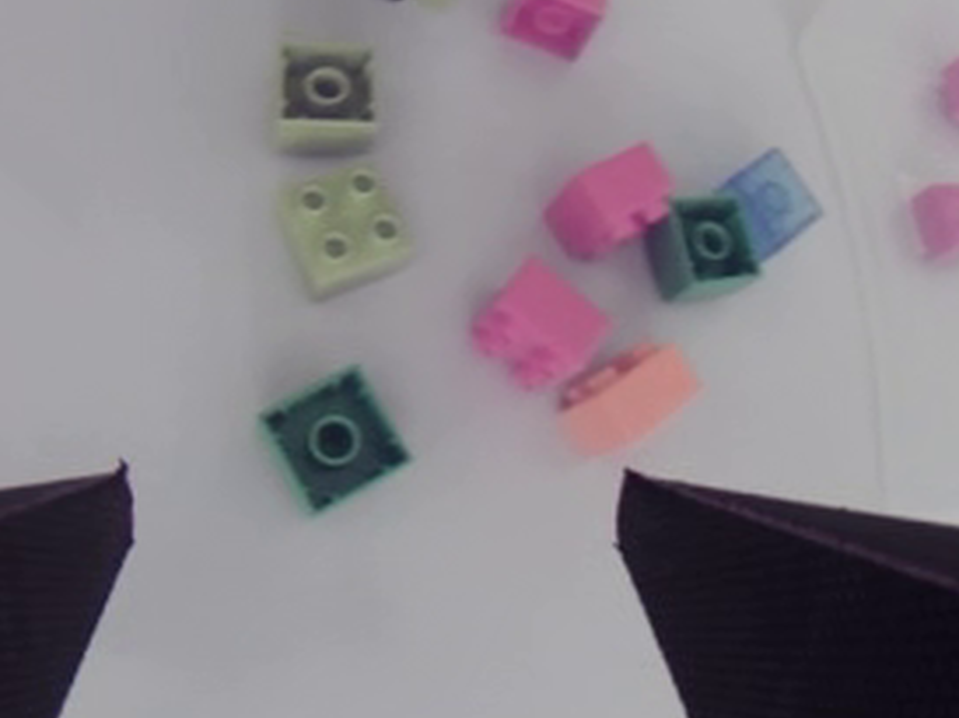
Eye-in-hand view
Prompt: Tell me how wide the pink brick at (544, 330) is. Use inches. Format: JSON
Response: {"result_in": 1.3}

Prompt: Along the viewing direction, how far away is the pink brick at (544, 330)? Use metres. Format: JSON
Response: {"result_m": 0.223}

